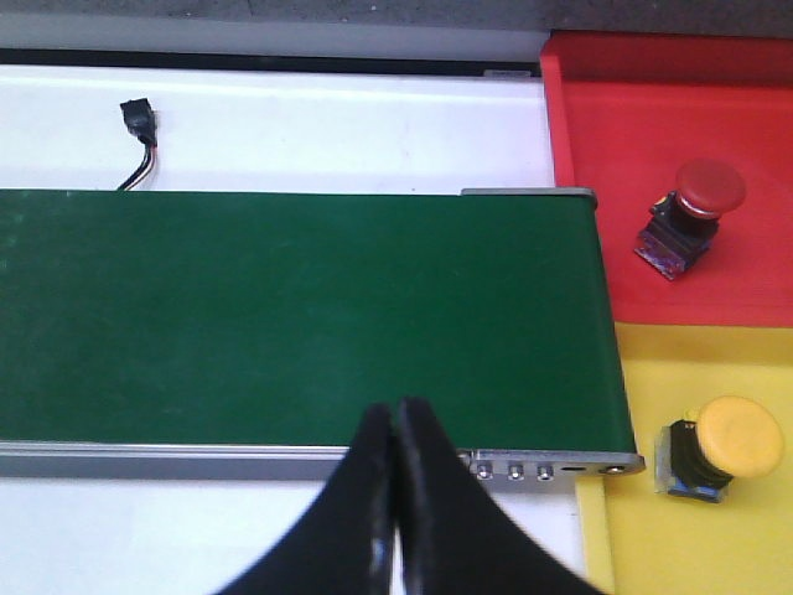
**Suppose a robot must pull the red tray at (639, 104), not push it, so it lines up with the image centre. Which side of the red tray at (639, 104) should the gripper hold, left or right?**
Left

**If the camera had to face away from the yellow button at (739, 436), which way would it rotate, left or right?**
Left

**Suppose the image is mirrored top-to-bottom; is the yellow button at (739, 436) then positioned lower in it than the red button at (711, 189)?**
No

**Reading the photo left to right like a line of English text, do you come to the red tray at (639, 104) before or after the photo's centre?**
After

**From the point of view of a person staring straight into this camera, is the red button at (711, 189) toward their right or left?**
Left

